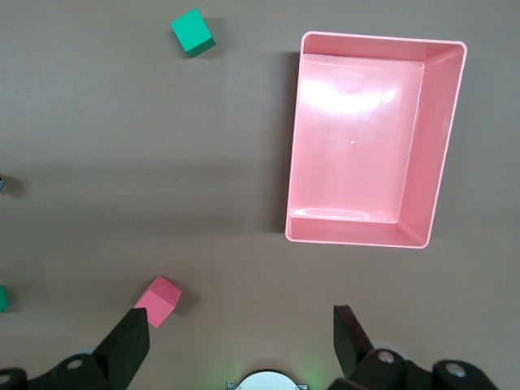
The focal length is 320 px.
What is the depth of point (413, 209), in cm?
56.3
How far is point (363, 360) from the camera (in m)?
0.107
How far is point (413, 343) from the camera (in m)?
0.683
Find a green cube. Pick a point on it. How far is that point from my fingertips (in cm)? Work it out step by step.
Where the fingertips would meet: pixel (241, 310), depth ≈ 16.4 cm
Green cube: pixel (192, 32), depth ≈ 48.8 cm
Forward = object depth - fingertip depth = 48.8 - 16.4 = 32.4 cm
Right of the fingertips ≈ -9.8 cm
Down from the fingertips ≈ -31.7 cm
Total distance = √(forward² + right² + down²) = √(32.4² + (-9.8)² + (-31.7)²) = 46.4 cm
